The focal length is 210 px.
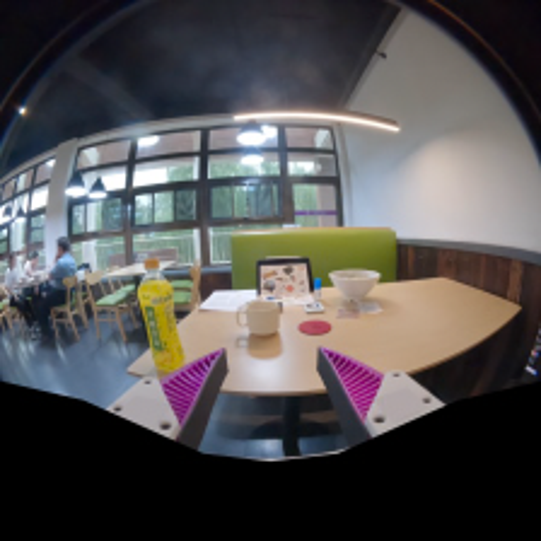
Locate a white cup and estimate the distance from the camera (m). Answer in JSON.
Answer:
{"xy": [259, 315], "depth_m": 0.496}

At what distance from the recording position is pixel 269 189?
3.188 m

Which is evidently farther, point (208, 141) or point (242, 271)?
point (208, 141)

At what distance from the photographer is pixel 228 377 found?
1.114 feet

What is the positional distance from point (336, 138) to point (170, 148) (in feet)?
9.323

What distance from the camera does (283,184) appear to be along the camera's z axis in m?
3.182

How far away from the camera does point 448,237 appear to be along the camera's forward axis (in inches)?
41.69

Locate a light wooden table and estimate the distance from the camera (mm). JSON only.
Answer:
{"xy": [411, 322], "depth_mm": 495}

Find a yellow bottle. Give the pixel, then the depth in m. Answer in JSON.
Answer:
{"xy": [160, 322], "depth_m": 0.341}

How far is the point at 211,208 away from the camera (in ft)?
10.237

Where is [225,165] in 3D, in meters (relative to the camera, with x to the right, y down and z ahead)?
(-0.736, -1.660, 3.032)

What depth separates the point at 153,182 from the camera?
2867 mm

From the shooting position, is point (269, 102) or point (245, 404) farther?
point (269, 102)

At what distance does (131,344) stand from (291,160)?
11.263 ft

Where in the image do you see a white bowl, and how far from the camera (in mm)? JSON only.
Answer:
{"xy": [356, 286], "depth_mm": 646}

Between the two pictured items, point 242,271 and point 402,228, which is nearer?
point 242,271

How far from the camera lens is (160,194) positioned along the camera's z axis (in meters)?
2.924

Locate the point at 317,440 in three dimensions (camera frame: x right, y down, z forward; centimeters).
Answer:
(21.8, 81.8, 73.0)

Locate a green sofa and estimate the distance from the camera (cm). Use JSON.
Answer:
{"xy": [315, 249], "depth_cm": 148.4}

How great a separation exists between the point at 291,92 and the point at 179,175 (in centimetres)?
217.9

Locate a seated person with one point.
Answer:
(61,262)

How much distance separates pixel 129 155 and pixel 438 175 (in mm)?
4150

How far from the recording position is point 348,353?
0.397 metres
